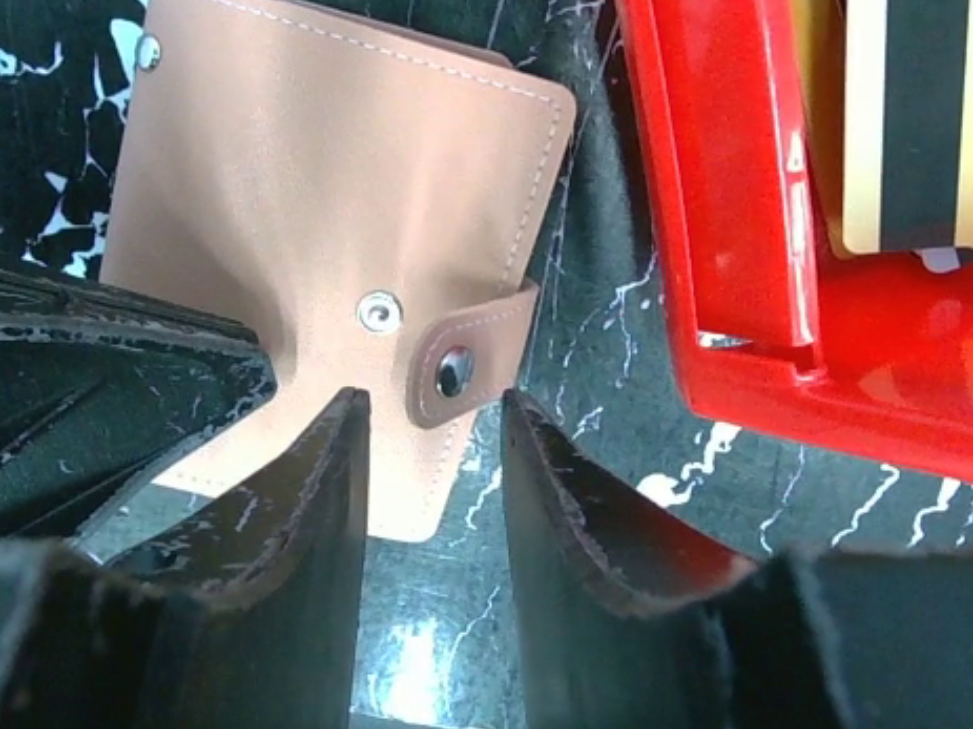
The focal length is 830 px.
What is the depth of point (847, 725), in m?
0.03
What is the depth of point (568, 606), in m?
0.07
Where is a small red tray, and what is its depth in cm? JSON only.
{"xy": [969, 375], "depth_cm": 12.6}
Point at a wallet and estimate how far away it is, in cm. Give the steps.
Position in the image: (335, 175)
Edge pixels: (111, 213), (533, 313)
Apparent size = √((533 − 111)² + (313 − 213)²) = 434 px
Actual size ≈ 8.5 cm
Depth = focal length × actual size / apparent size = 830 × 8.5 / 434 = 16.3 cm
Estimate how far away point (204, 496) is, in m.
0.19
